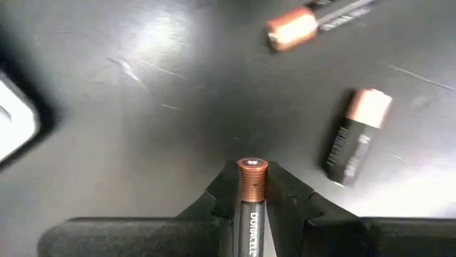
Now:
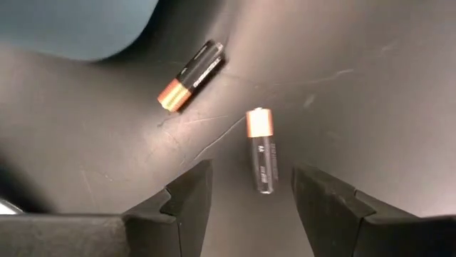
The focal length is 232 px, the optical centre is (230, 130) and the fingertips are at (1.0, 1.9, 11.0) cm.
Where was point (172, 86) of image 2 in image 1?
[298, 15]
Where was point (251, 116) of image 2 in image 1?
[366, 96]
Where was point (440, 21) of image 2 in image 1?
out of view
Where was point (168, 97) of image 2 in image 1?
[287, 26]
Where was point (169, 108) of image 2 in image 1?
[282, 42]
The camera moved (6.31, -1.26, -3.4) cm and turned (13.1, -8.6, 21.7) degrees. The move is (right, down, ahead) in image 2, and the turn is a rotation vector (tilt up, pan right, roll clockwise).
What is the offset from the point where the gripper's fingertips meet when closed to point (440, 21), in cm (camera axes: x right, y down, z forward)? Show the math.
Same point in image 1: out of view, so can't triangulate
Depth by eye ≈ 15.4 cm
Right of the camera ≈ 14.2 cm
Down from the camera ≈ -7.4 cm
Offset = (right, down, depth) - fingertips = (14.2, -7.4, 15.4) - (1.0, 1.9, 11.0) = (13.2, -9.3, 4.4) cm
Between the fingers? no
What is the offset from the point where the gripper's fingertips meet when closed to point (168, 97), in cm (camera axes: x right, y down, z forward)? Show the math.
Same point in image 1: (287, 26)
Lens distortion: small
With the camera's turn undone = (287, 26) rotated by (-13.1, 8.6, -21.7) degrees = (287, 62)
Shift in x = 287 - 168 = 119 px
Pixels from centre = 287 - 230 = 57 px
Depth = (focal length * move right - pixels from centre * move ahead) / shift = (232 * 6.31 - 57 * (-3.4)) / 119 = (1463.92 - (-193.8)) / 119 = 1657.72 / 119 = 13.9 cm
Right of the camera = (x - centre x) * depth / focal length = (168 - 230) * 13.9 / 232 = -3.7 cm
Down from the camera = (y - centre y) * depth / focal length = (97 - 130) * 13.9 / 232 = -2.0 cm
Offset = (right, down, depth) - fingertips = (-3.7, -2.0, 13.9) - (1.0, 1.9, 11.0) = (-4.7, -3.9, 2.9) cm
Between the fingers? no
